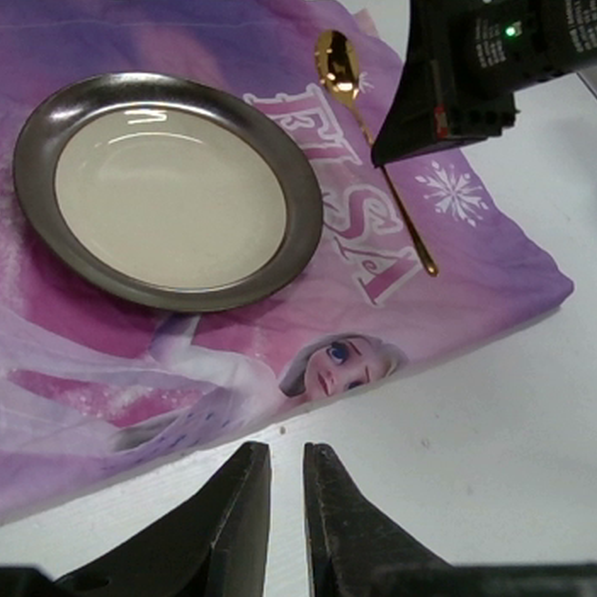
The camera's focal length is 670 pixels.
in the frame, does the purple ELSA placemat at column 102, row 385 sit left or right of the gold spoon at column 335, row 58?
Answer: left
Which direction, right or left, would a robot push the plate at column 165, row 189 to get it to the gold spoon at column 335, row 58?
Answer: right
With the gold spoon at column 335, row 58 as the fixed target, is the plate at column 165, row 189 moved down or up in the image?
Answer: up
Given a 0.1 metres finger opening, is the plate at column 165, row 189 too wide? Yes or no?
Answer: yes
